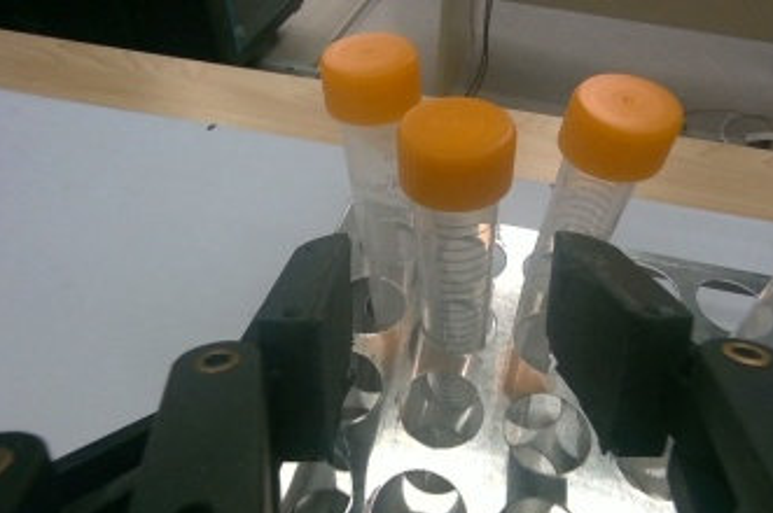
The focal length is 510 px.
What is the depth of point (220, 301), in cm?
21.8
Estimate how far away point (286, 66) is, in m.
1.673
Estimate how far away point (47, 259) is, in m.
0.230
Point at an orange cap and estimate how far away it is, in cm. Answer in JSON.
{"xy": [624, 117], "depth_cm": 9.0}
